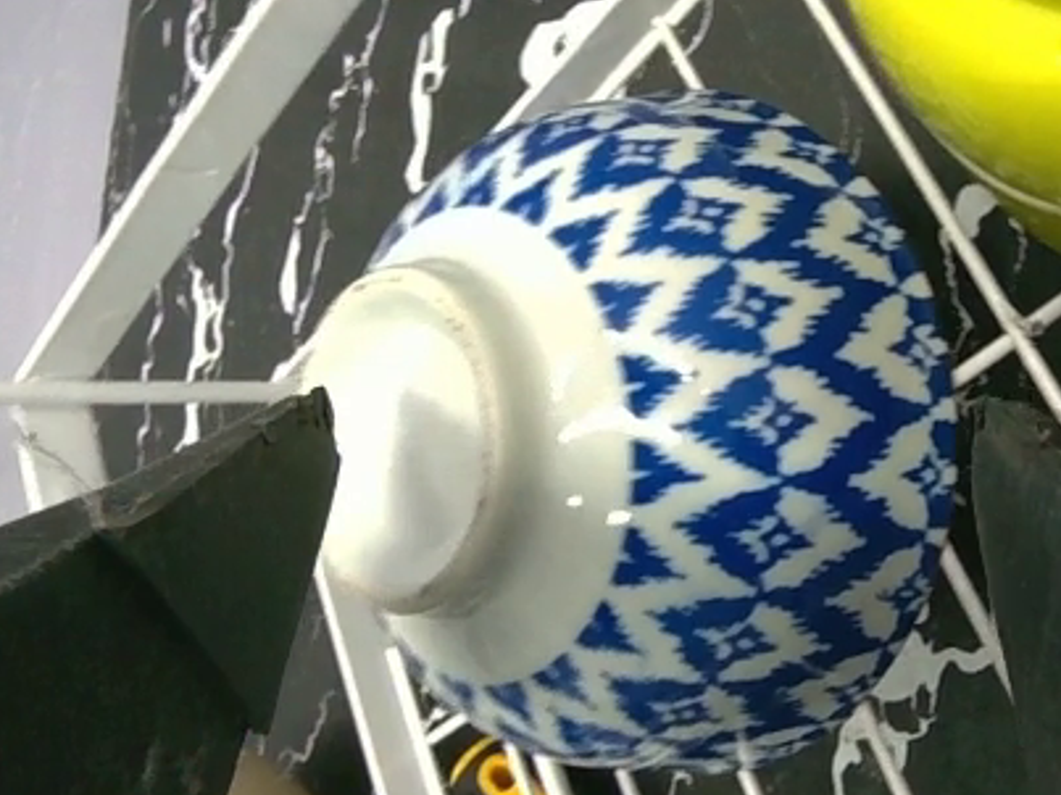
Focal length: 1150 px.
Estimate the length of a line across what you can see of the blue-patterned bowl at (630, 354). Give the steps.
Physical size ≈ 9.8 cm
Edges: (595, 103), (671, 765)
Apparent size = √((671 − 595)² + (765 − 103)²) = 666 px
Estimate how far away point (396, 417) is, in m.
0.159
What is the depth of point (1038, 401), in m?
0.205
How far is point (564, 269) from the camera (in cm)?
15.4
